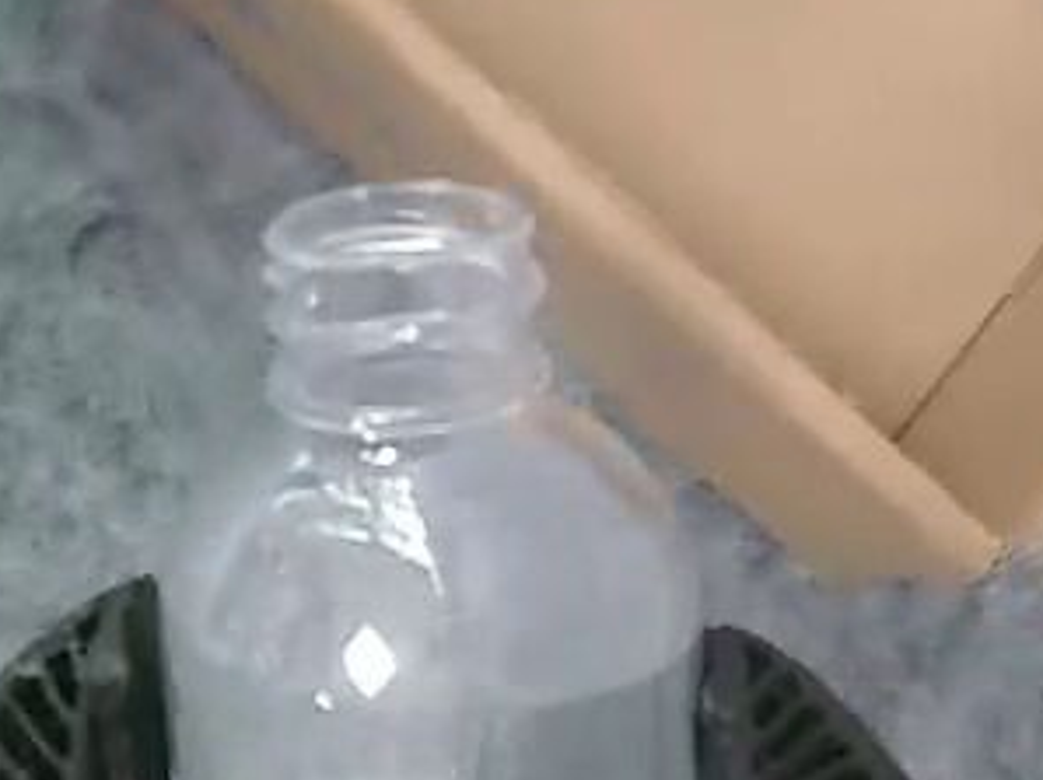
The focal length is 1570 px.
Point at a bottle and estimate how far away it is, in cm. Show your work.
Position in the image: (432, 624)
Endpoints: (173, 713), (691, 713)
Span in pixels = 691 - 173 = 518 px
True span: about 4.3 cm
Distance = focal length * true span / span in pixels = 1570 * 4.3 / 518 = 13.0 cm
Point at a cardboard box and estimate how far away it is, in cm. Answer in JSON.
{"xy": [890, 232], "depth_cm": 23.2}
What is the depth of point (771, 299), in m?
0.23
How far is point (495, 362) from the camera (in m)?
0.14
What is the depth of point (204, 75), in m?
0.22
